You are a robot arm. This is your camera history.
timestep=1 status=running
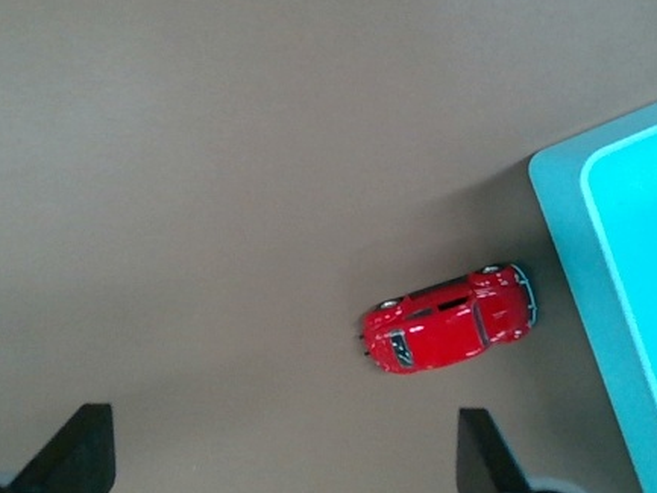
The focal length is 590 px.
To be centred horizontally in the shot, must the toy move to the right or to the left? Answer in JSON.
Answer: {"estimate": "left"}
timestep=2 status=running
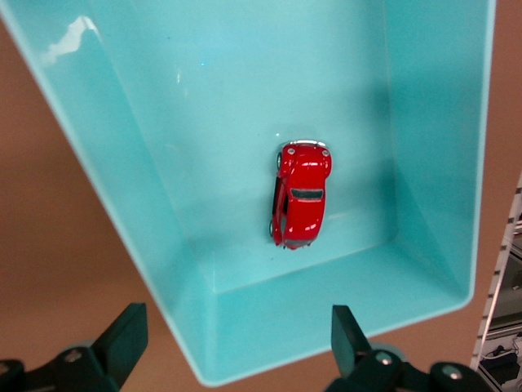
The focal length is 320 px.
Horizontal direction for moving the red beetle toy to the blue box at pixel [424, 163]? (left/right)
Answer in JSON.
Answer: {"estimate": "right"}
